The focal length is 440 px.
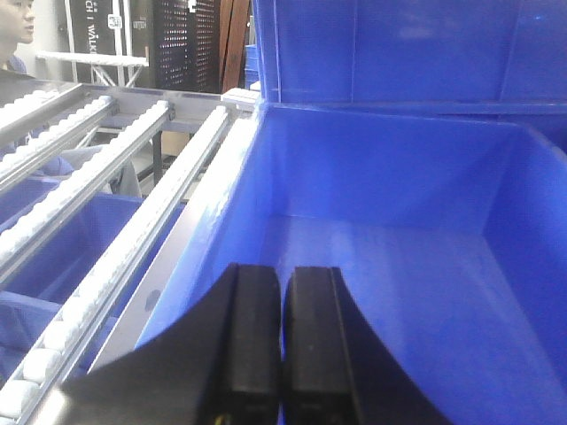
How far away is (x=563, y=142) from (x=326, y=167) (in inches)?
12.07

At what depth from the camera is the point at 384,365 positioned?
79 mm

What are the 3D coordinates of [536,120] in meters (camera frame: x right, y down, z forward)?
(0.345, -0.092, 0.577)

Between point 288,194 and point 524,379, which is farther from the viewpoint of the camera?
point 288,194

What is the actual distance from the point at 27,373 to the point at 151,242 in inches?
9.96

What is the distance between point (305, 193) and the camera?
2.068ft

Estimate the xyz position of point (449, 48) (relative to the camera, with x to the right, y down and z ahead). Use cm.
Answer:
(22.2, -17.9, 55.2)

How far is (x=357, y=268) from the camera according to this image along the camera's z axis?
552 mm

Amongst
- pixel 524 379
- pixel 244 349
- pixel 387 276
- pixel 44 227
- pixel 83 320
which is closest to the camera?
pixel 244 349

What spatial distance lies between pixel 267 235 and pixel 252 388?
53.1 cm

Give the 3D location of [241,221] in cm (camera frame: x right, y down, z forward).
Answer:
(-2.9, 2.9, 41.2)

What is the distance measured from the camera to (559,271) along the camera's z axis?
43.8 cm

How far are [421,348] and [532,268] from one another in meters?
0.158

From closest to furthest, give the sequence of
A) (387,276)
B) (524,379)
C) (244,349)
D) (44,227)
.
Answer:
(244,349)
(524,379)
(387,276)
(44,227)

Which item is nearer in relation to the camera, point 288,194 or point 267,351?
point 267,351

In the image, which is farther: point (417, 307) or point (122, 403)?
point (417, 307)

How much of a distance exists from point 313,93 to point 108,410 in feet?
1.850

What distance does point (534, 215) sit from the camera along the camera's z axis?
497 millimetres

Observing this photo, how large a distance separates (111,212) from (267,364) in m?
1.022

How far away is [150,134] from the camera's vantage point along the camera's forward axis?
0.991 metres

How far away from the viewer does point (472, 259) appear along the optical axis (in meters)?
0.576

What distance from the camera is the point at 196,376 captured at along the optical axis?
6.9 cm

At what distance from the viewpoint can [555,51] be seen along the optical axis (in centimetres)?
54.3
